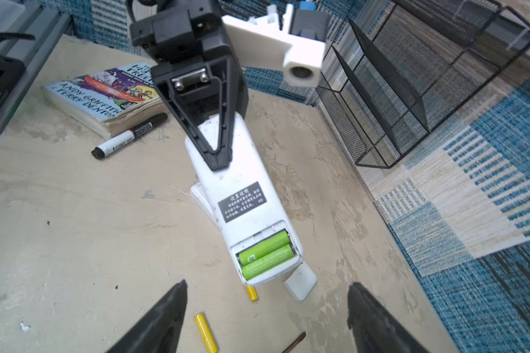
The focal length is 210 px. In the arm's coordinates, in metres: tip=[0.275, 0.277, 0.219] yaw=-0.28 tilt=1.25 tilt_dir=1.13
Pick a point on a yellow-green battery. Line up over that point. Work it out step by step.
Yellow-green battery: at (278, 240)
Spot straight below the gripper: (185, 349)
Error right in the image: about 0.027 m
Error up in the image: about 0.049 m
Image right, in the arm's axes = (cos(yaw), sin(yaw)) = (cos(-0.28), sin(-0.28)) = (0.961, -0.276)
Image up, in the arm's axes = (-sin(yaw), cos(yaw)) = (0.276, 0.961)
Move = error right * image right + error up * image up = 0.027 * (0.961, -0.276) + 0.049 * (0.276, 0.961) = (0.039, 0.040) m
New position = tip + move = (0.275, 0.277) + (0.039, 0.040) = (0.314, 0.317) m
Distance to move = sqrt(0.039^2 + 0.040^2) = 0.056 m
Already lined up (within 0.02 m)? 0.056 >= 0.02, so no
